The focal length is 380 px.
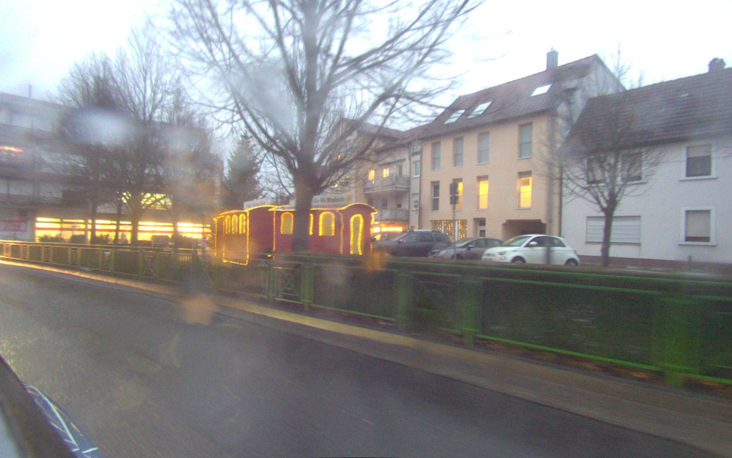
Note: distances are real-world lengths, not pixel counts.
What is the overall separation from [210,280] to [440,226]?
73.2 ft

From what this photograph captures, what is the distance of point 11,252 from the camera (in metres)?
18.9

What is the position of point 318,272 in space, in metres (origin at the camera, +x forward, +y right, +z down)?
(6.59, -0.73, 0.75)

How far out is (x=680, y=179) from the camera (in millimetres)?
17788

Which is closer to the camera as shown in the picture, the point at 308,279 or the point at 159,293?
the point at 308,279

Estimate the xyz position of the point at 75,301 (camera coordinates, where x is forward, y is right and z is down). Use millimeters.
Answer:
(8140, -6094, 1541)

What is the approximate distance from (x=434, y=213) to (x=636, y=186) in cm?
1240

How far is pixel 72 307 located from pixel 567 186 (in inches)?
895

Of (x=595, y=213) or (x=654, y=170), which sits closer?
(x=654, y=170)

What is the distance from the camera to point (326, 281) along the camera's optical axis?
6.49 m

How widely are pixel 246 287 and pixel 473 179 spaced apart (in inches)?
820

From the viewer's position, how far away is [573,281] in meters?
4.05

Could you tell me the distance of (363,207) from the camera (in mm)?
12055

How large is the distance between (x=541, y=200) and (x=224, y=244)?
1773 cm

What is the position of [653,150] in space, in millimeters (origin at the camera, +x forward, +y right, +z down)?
(18627, 14365, -3666)

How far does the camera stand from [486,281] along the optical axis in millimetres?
4661

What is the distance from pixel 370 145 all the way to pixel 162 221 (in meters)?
38.8

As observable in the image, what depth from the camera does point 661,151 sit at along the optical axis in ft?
60.4

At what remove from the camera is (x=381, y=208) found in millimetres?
36597

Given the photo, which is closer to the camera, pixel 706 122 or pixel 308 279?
pixel 308 279

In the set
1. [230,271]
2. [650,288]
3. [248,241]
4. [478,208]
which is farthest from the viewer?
[478,208]

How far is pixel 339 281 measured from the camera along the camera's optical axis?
6.24m

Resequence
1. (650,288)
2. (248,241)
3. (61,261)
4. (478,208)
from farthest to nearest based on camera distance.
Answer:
1. (478,208)
2. (61,261)
3. (248,241)
4. (650,288)
